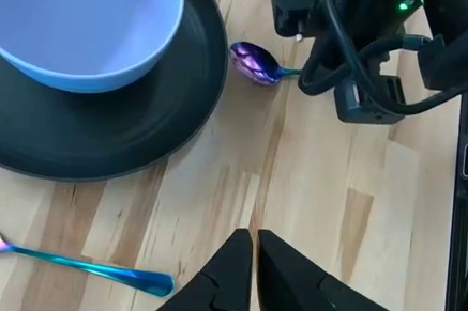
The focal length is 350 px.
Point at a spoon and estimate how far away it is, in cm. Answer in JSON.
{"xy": [254, 61], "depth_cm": 33.8}
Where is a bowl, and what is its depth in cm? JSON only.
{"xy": [86, 40], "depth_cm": 30.8}
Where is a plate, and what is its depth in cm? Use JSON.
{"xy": [57, 135], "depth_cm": 29.5}
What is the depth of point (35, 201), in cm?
28.2
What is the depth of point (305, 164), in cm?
35.3
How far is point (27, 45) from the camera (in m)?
0.283
